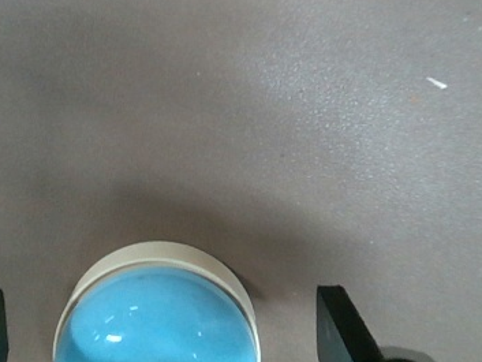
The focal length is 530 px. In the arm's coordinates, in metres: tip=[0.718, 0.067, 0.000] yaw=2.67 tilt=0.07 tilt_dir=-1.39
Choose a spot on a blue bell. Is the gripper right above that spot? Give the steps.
Blue bell: pixel (156, 335)
Spot straight below the gripper: (161, 297)
Error right in the picture ≈ 0.002 m
Error up in the picture ≈ 0.004 m
Picture right, in the arm's axes = (cos(yaw), sin(yaw)) = (cos(2.67), sin(2.67)) = (-0.891, 0.454)
Picture up, in the arm's axes = (-sin(yaw), cos(yaw)) = (-0.454, -0.891)
Move = error right × picture right + error up × picture up = 0.002 × (-0.891, 0.454) + 0.004 × (-0.454, -0.891) = (-0.004, -0.003) m
Target = tip + move = (0.718, 0.067) + (-0.004, -0.003) = (0.714, 0.064) m
Length of the move = √((-0.004)² + (-0.003)²) = 0.005 m
Lined up (within 0.02 m)? 0.005 < 0.02, so yes
